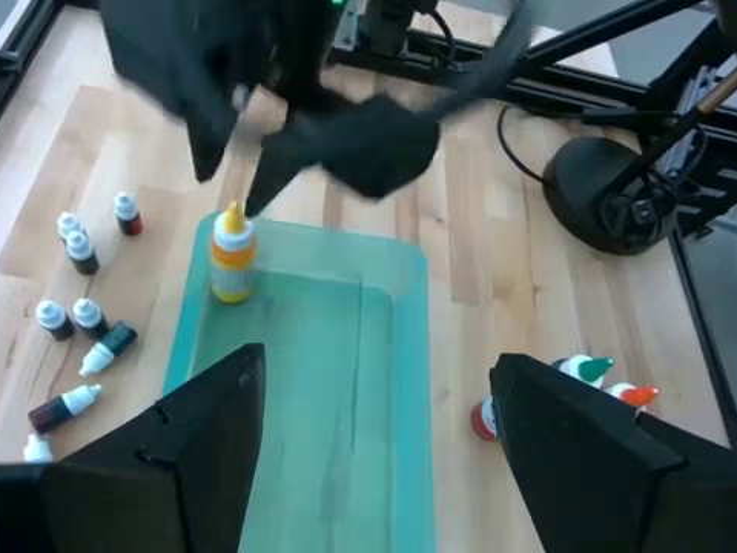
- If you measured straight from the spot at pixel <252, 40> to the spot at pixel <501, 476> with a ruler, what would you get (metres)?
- Straight line: 0.372 metres.
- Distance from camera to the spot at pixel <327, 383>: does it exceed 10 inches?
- yes
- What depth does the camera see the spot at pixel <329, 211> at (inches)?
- The camera is 19.5 inches from the spot at pixel <329, 211>.
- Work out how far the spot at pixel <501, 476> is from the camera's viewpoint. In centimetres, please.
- Maybe 41.3 centimetres.
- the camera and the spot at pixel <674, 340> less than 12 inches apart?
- no
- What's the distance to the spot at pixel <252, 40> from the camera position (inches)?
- 7.5 inches or so.
